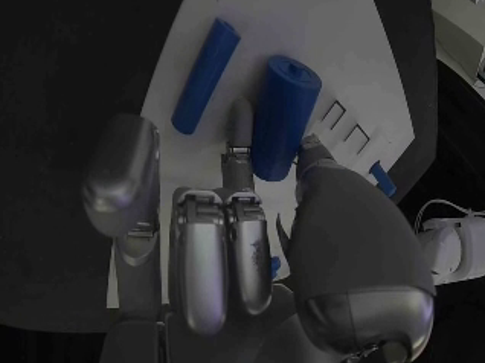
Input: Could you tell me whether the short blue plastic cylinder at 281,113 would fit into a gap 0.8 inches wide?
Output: nope
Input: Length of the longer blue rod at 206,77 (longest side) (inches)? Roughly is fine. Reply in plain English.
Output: The real-world length of the longer blue rod at 206,77 comes to approximately 2 inches.
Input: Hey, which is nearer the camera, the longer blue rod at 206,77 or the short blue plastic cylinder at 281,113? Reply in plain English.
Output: Of the longer blue rod at 206,77 and the short blue plastic cylinder at 281,113, the one in front from the camera's view is the longer blue rod.
